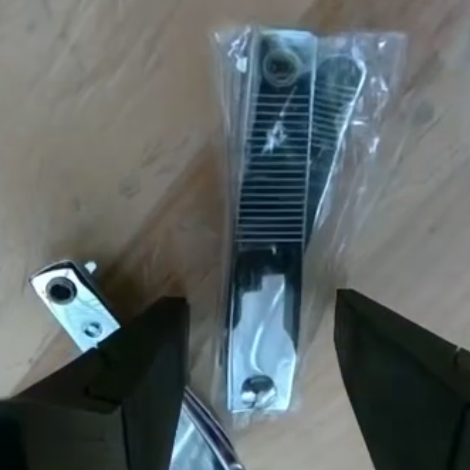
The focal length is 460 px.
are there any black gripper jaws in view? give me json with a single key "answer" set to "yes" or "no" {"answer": "yes"}
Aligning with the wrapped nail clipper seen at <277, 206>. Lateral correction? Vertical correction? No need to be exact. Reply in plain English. 0 centimetres right and 3 centimetres up in the tool frame.
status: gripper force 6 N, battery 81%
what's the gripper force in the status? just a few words 6 N
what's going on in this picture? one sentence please a shiny metal tool that looks like a nail clipper lies in clear plastic on a wooden surface, with another metal item at the lower left and black gripper jaws reaching in from the bottom.
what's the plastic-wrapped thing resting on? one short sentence it's resting on a wooden surface.
